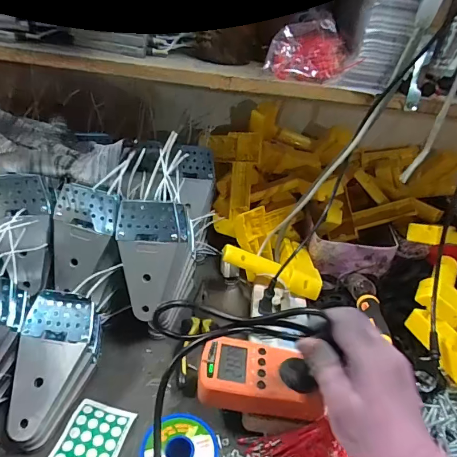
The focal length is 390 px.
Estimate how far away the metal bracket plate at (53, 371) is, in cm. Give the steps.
Endpoints: (58, 291), (32, 451)
Actual span ≈ 16.4 cm
Span in pixels = √((58 - 32)² + (451 - 291)²) = 162 px
Distance from the camera = focal length · actual span / span in pixels = 390 · 16.4 / 162 = 39.5 cm
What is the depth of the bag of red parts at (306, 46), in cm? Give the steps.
Endpoints: (264, 61), (361, 61)
Actual span ≈ 11.3 cm
Span in pixels = 361 - 264 = 97 px
Distance from the camera = focal length · actual span / span in pixels = 390 · 11.3 / 97 = 45.4 cm
